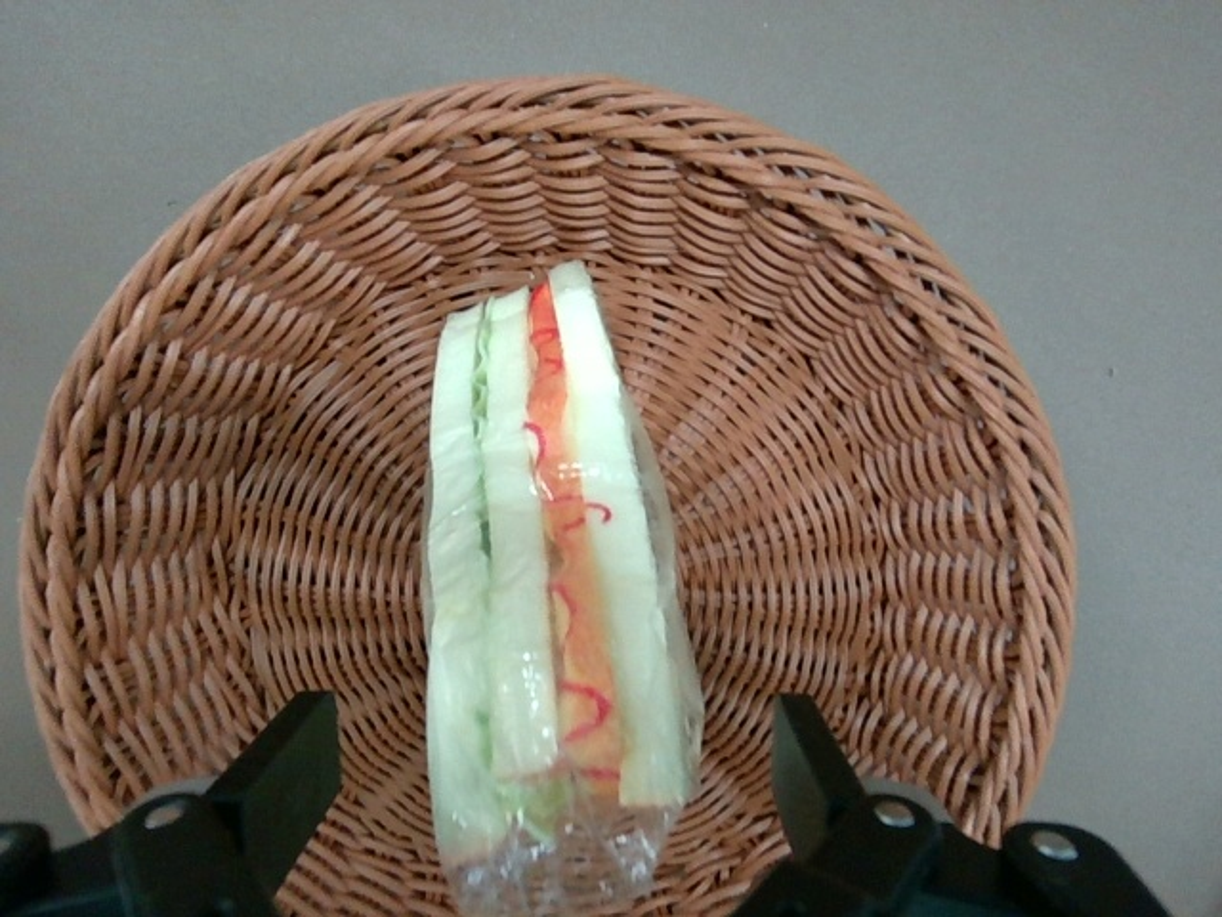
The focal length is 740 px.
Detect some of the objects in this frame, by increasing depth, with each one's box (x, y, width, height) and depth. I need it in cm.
- wrapped sandwich: [424, 264, 279, 651]; 13.8 cm
- brown wicker basket: [21, 76, 1054, 839]; 24.5 cm

